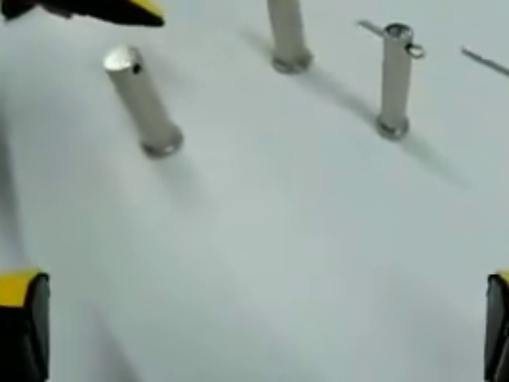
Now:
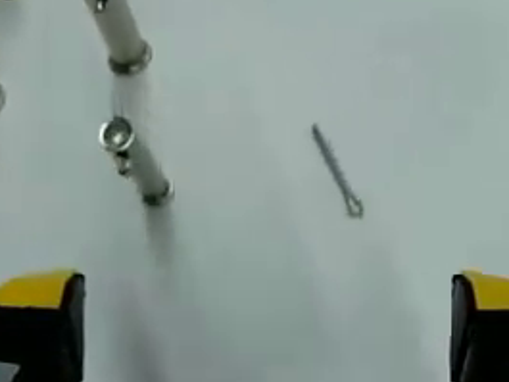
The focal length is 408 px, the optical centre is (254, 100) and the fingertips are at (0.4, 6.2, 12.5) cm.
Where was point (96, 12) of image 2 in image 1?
[285, 1]
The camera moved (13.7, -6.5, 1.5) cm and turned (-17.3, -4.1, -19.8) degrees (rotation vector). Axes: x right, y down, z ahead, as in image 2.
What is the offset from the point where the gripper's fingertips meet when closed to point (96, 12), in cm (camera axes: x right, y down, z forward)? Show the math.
Match in image 1: (285, 1)
Lens distortion: large, but it mostly cancels out here
Without the rotation = (285, 1) rotated by (17.3, 4.1, 19.8) degrees = (379, -119)
Parallax in x = 379 - 96 = 283 px
Pixels from centre = 379 - 254 = 125 px
Depth = (focal length × move right - pixels from centre × move ahead) / parallax = (408 × 13.7 - 125 × 1.5) / 283 = (5589.6 - 187.5) / 283 = 5402.1 / 283 = 19.1 cm
Right of the camera ≈ -7.9 cm
Down from the camera ≈ -4.4 cm
Offset = (right, down, depth) - fingertips = (-7.9, -4.4, 19.1) - (0.4, 6.2, 12.5) = (-8.3, -10.6, 6.6) cm
If I closed now, would that point be between the fingertips? no
